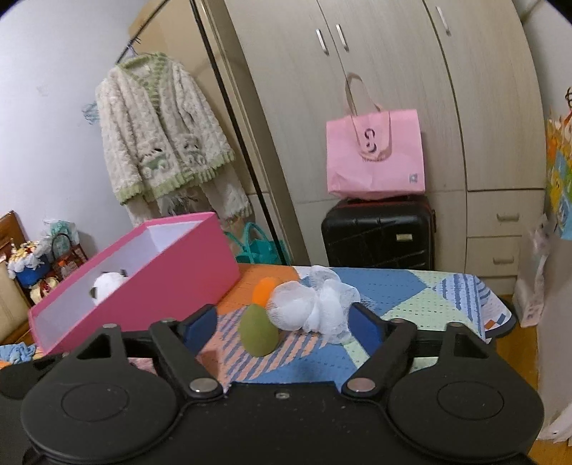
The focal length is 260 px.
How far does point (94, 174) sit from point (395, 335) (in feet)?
5.579

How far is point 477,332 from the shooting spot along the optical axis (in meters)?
0.193

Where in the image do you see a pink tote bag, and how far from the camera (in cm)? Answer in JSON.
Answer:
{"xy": [375, 153], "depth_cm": 73.5}

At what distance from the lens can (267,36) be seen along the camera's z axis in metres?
0.760

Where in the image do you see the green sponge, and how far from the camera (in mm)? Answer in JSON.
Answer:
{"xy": [258, 333], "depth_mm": 248}

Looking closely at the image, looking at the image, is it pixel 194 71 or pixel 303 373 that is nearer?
pixel 303 373

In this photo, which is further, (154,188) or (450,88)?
(154,188)

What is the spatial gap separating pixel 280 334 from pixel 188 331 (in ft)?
0.606

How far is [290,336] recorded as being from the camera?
0.268 metres

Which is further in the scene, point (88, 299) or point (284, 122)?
point (284, 122)

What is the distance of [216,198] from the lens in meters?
1.285

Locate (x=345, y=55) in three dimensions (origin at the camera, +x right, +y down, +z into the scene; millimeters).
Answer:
(214, -639, 697)

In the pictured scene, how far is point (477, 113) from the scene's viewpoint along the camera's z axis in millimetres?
595

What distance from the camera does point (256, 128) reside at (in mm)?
1163

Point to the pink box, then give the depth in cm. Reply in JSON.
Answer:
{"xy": [172, 272], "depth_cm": 29.5}

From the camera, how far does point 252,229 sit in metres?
1.429

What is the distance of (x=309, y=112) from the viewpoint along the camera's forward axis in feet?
2.855

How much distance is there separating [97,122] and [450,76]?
159.9 cm

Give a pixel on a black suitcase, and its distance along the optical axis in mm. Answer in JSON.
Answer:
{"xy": [375, 235], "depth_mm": 759}

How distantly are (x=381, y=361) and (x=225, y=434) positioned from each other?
0.152 ft

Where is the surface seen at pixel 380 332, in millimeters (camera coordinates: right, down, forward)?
(40, 34, 99)

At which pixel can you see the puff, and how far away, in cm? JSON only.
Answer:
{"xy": [311, 308], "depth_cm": 24.0}

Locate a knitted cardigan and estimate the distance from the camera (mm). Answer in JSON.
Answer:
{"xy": [161, 125], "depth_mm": 964}
